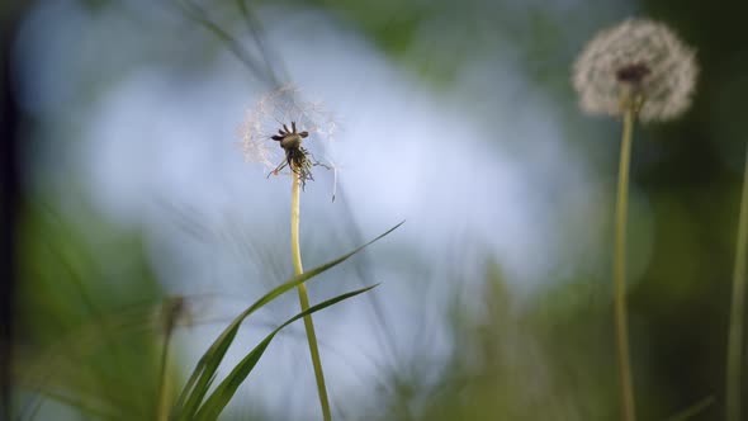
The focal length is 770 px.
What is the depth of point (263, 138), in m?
0.190
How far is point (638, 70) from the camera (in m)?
0.279
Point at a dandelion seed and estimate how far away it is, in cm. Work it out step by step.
Position in the image: (637, 71)
Edges: (574, 71), (697, 71)
Apparent size = 697 - 574 = 123 px
True size: about 4.5 cm
Distance from the camera = focal length * true size / apparent size = 770 * 4.5 / 123 = 28.2 cm
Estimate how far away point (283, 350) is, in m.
0.239
